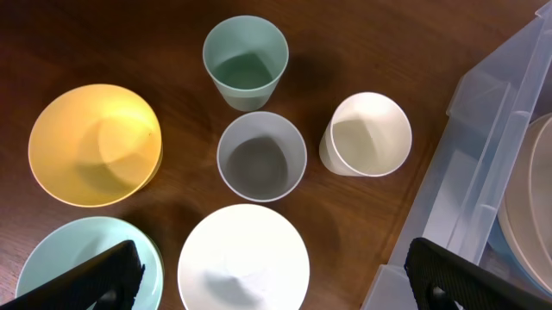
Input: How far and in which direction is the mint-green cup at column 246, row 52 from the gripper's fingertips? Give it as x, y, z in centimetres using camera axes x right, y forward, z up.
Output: -3.2, 20.9, 14.7
